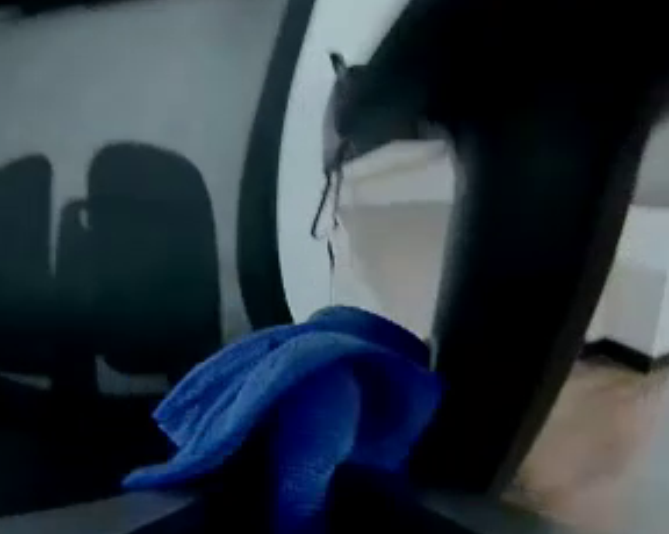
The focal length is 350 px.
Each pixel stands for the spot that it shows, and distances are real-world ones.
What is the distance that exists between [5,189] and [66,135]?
0.080 m

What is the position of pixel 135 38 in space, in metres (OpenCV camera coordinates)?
(-0.188, -0.226, 0.284)

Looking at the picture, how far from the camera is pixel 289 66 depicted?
31.2 centimetres

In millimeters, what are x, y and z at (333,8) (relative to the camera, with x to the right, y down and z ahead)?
(2, -709, 857)

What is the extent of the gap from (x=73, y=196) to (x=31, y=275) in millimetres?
84

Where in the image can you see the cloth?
(296,412)

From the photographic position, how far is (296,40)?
0.315 metres

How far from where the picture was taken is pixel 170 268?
0.910 ft

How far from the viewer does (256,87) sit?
303 mm

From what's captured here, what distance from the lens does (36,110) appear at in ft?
0.866

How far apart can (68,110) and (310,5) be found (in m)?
0.256

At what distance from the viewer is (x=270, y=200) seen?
0.293 m

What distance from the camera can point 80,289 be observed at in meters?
0.265

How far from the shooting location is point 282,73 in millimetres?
310

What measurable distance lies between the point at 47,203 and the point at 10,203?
45 millimetres
